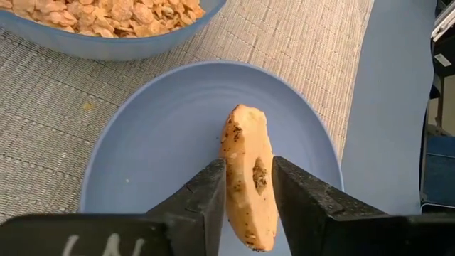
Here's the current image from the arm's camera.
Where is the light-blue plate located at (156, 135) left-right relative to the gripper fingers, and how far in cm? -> left: 6.2
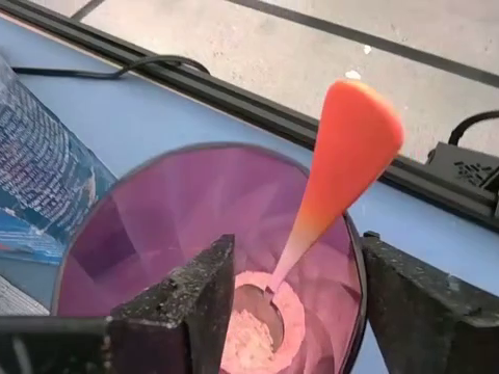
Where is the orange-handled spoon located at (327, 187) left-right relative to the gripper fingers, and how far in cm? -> right: 0.7
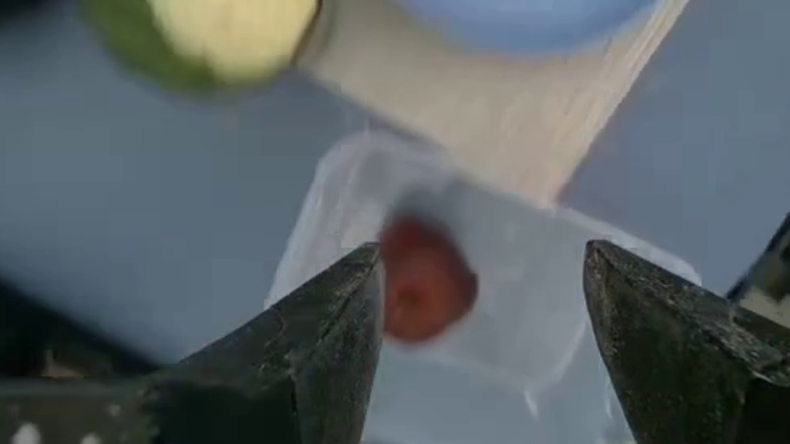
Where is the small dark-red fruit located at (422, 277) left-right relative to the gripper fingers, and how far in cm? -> left: 2.4
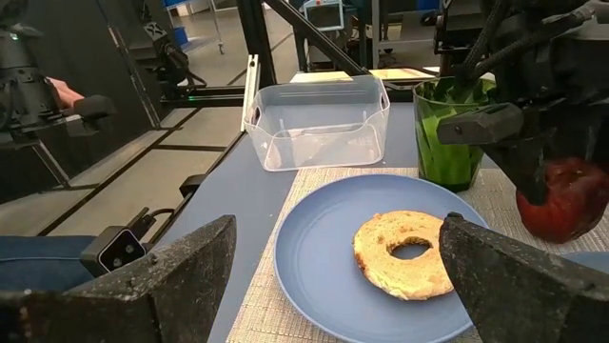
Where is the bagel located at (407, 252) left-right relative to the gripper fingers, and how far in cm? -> right: 8.2
